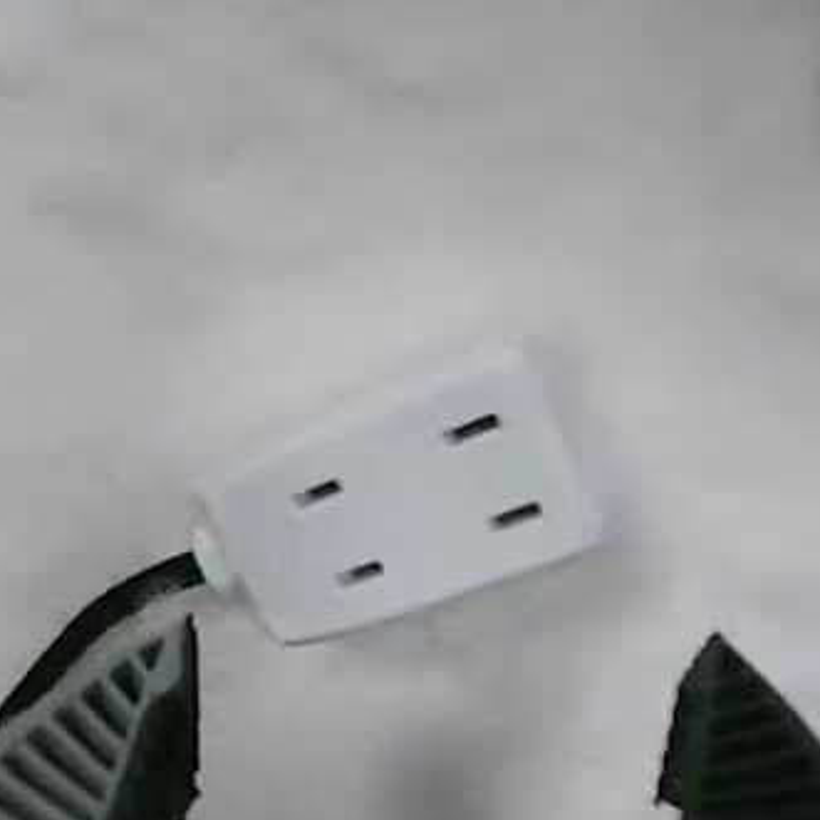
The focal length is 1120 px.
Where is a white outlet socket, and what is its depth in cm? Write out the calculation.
Location: (402, 499)
Opposite edges: (355, 407), (424, 606)
Span in pixels = √((424 − 355)² + (606 − 407)²) = 211 px
Actual span ≈ 2.7 cm
Distance from the camera = focal length × actual span ÷ span in pixels = 1120 × 2.7 ÷ 211 = 14.3 cm
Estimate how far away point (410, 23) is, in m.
0.14
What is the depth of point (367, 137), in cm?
14.7
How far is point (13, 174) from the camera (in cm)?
16.7
